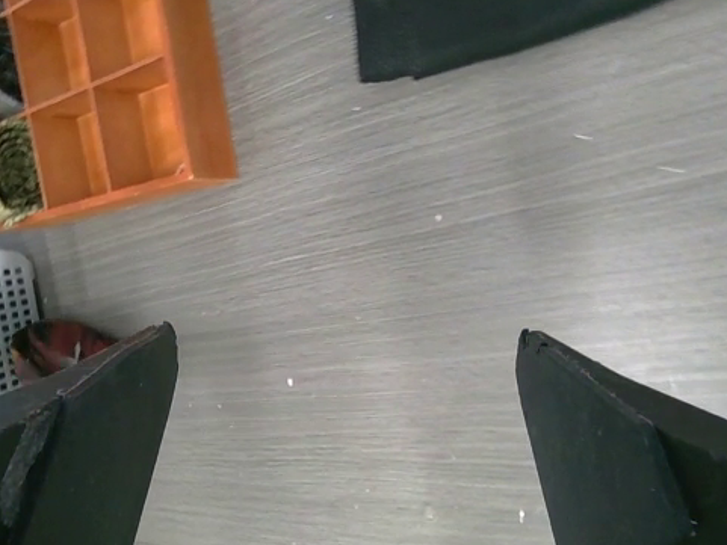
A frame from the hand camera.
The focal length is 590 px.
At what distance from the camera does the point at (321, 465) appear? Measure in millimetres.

445

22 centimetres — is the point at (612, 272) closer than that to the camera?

no

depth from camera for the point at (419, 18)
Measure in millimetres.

346

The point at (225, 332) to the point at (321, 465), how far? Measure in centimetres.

12.8

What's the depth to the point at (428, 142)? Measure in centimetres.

36.7

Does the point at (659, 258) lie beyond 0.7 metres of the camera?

no

